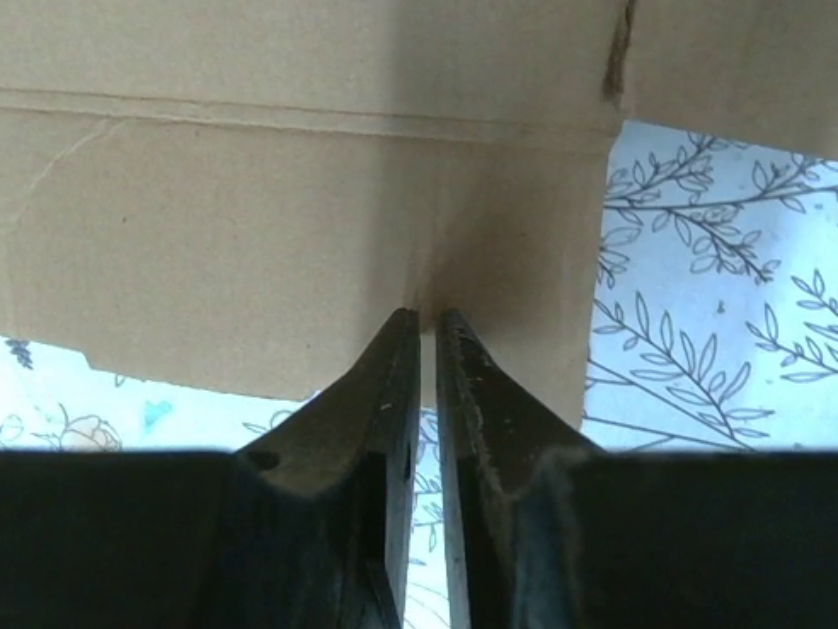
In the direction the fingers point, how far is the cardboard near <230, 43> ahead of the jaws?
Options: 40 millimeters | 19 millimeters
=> 40 millimeters
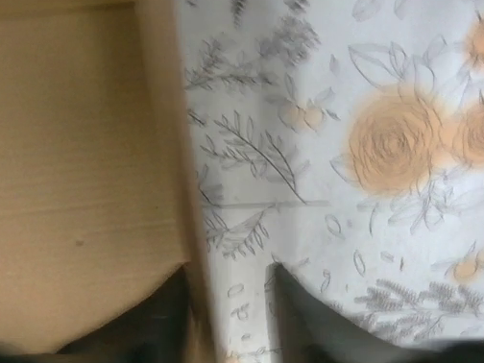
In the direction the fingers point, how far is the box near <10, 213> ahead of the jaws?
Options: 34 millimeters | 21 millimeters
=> 34 millimeters
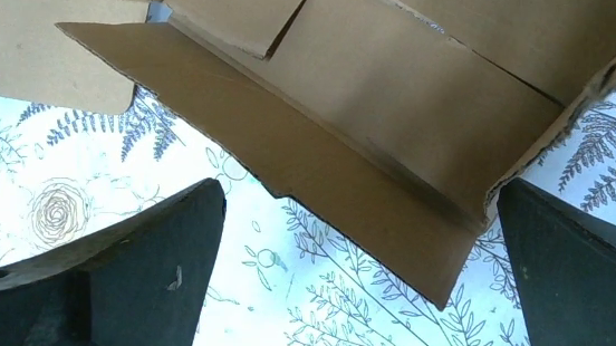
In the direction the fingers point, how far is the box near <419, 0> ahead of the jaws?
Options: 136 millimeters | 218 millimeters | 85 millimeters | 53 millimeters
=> 85 millimeters
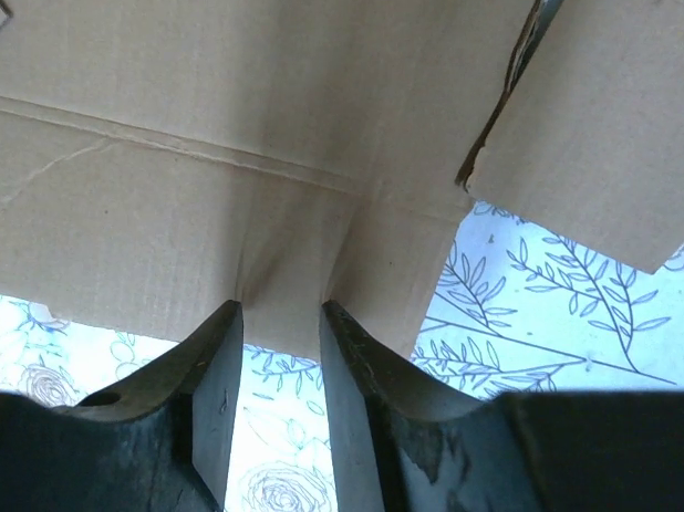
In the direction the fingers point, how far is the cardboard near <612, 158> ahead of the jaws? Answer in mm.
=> 9 millimeters
